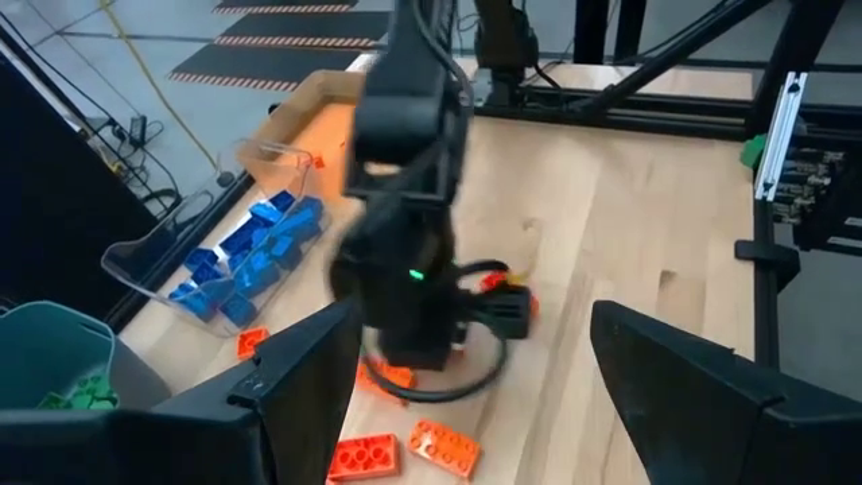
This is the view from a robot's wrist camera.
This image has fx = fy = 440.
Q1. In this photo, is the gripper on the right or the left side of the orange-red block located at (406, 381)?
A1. Right

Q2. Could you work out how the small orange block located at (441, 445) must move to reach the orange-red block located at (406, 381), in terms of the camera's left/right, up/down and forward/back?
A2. 3.6 centimetres to the left / 4.8 centimetres up / 4.3 centimetres forward

